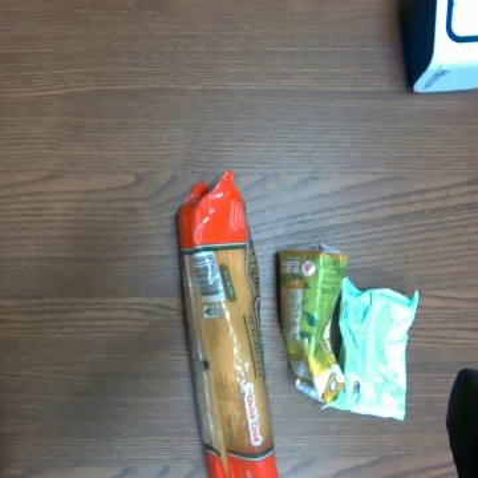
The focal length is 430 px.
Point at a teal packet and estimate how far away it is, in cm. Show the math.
Pixel: (376, 311)
Edges: (364, 414), (381, 289)
Size in the image = √((381 − 364)² + (414 − 289)²) = 126 px
True size ≈ 11.9 cm
Distance = focal length × true size / size in the image = 430 × 11.9 / 126 = 40.6 cm
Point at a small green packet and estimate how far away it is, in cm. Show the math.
Pixel: (314, 267)
Edges: (313, 250), (313, 397)
Size in the image = 397 − 250 = 147 px
True size ≈ 13.0 cm
Distance = focal length × true size / size in the image = 430 × 13.0 / 147 = 38.0 cm
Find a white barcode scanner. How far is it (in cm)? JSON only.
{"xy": [465, 33], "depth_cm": 39.5}
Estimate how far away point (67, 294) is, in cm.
41.8
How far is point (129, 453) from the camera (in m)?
0.412
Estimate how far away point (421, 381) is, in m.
0.437
